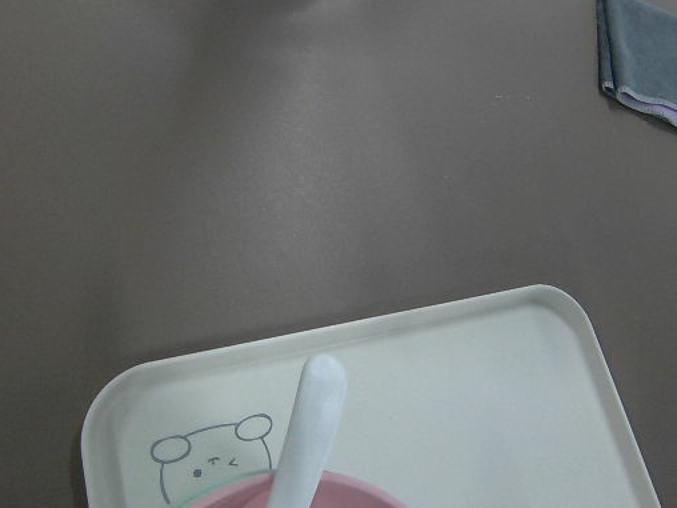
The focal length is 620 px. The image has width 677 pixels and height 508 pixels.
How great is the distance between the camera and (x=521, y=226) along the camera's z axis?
0.429 meters

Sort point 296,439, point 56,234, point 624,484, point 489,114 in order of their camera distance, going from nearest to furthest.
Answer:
point 296,439 < point 56,234 < point 624,484 < point 489,114

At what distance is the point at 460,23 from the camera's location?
0.482 meters

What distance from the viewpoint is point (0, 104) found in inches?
13.46

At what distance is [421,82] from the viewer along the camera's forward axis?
446 millimetres

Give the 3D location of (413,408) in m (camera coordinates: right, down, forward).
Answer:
(0.043, 0.088, 0.353)

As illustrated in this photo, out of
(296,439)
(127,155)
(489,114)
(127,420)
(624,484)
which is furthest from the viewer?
(489,114)

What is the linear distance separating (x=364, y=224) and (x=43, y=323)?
18.6 cm

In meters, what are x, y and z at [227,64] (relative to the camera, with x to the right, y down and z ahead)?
(-0.071, -0.121, 0.398)

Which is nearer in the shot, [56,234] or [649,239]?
[56,234]

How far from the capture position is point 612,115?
0.501 meters

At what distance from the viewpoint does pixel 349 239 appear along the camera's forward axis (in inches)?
14.99

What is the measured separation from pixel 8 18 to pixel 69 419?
231 mm

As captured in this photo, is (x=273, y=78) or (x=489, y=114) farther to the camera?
(x=489, y=114)

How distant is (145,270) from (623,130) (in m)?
0.391

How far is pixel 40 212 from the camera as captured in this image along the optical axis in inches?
12.93

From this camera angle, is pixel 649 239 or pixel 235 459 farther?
pixel 649 239

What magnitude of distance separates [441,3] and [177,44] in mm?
214

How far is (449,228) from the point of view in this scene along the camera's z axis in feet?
1.339

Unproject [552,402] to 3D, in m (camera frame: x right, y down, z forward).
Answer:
(0.134, 0.093, 0.384)

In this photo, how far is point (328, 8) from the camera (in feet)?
1.450

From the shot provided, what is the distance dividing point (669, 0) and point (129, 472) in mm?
626

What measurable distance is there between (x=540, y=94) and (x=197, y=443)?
1.185 feet
